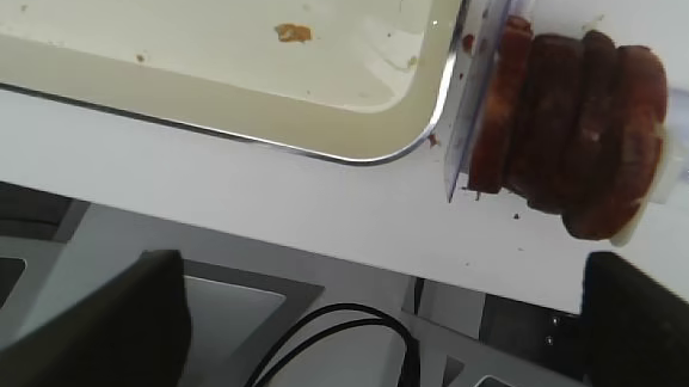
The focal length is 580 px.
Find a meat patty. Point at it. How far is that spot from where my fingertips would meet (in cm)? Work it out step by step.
Where the fingertips would meet: pixel (384, 297), depth ≈ 11.9 cm
Meat patty: pixel (492, 145), depth ≈ 15.9 cm
Forward = object depth - fingertip depth = 15.9 - 11.9 = 4.0 cm
Right of the fingertips ≈ 2.9 cm
Down from the fingertips ≈ -3.0 cm
Distance = sqrt(forward^2 + right^2 + down^2) = sqrt(4.0^2 + 2.9^2 + (-3.0)^2) = 5.8 cm
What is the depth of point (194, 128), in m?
0.21
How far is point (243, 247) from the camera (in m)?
0.51
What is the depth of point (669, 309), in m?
0.09
